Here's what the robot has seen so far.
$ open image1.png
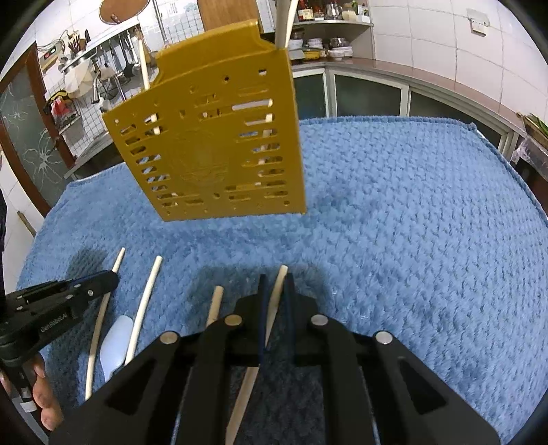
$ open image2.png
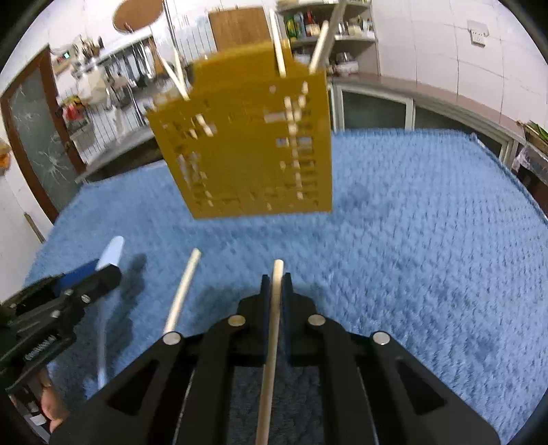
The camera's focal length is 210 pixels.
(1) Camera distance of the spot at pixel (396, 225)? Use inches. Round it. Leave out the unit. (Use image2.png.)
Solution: 7
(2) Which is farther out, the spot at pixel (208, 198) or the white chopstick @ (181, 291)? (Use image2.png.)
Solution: spot at pixel (208, 198)
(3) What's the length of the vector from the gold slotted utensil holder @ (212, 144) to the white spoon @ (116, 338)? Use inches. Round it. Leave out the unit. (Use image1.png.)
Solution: 7
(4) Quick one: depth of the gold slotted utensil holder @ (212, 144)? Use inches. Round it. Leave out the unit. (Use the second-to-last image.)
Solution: 5
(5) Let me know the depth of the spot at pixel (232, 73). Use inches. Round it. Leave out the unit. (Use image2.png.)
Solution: 7
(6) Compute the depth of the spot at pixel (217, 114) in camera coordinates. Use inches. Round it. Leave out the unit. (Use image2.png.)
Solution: 6
